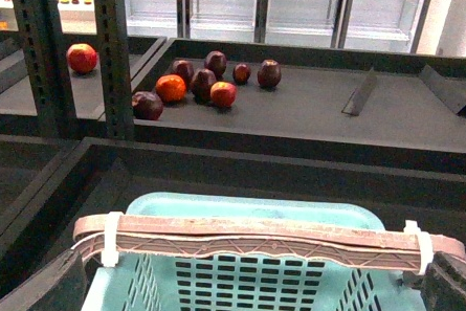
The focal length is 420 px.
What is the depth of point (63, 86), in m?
0.880
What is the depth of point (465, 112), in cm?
122.4
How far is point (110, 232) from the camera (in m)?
0.277
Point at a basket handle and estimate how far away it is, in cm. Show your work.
Position in the image: (105, 235)
Edge pixels: (73, 238), (464, 249)
Size in the image = sqrt((464 - 73)^2 + (249 - 238)^2) = 391 px
Physical size ≈ 27.0 cm
Depth = focal length * physical size / size in the image = 420 * 27.0 / 391 = 29.0 cm
